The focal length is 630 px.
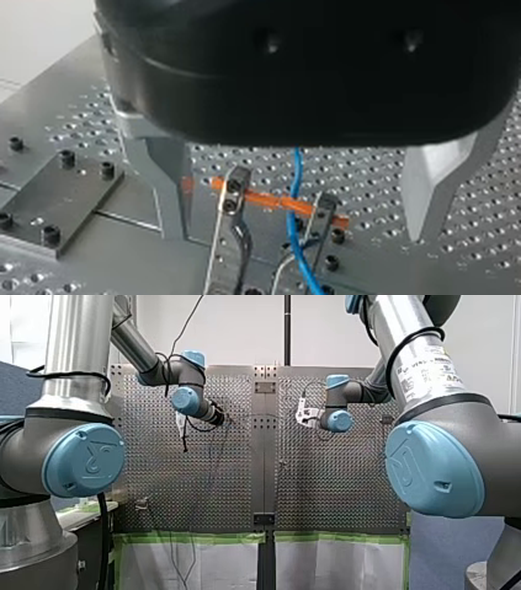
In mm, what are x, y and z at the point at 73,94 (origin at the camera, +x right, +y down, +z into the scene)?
(-159, -45, 540)

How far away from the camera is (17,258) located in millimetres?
366

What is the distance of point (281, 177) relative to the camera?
489 millimetres

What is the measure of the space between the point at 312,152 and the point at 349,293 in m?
0.164

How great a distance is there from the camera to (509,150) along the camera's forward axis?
59.3 cm

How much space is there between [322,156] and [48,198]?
0.223 meters

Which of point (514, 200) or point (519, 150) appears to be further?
point (519, 150)

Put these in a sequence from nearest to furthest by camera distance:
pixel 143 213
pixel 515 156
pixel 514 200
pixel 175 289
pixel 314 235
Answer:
pixel 314 235
pixel 175 289
pixel 143 213
pixel 514 200
pixel 515 156

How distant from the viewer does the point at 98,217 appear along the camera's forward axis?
16.13 inches

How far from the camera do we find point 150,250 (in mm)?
392

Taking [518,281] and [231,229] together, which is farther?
[518,281]

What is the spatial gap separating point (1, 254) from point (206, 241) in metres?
0.125

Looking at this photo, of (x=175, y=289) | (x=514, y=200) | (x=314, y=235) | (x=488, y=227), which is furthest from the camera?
(x=514, y=200)

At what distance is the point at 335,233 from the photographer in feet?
1.430

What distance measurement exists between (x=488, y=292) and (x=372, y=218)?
0.307ft

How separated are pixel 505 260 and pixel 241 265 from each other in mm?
315

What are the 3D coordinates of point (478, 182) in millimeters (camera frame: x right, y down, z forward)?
(184, 29, 535)

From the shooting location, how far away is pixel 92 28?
5.600 ft

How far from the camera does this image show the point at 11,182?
427 mm

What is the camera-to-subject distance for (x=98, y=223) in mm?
406

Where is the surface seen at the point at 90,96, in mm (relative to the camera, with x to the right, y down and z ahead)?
(-146, -43, 543)

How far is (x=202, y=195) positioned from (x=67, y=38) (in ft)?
4.654
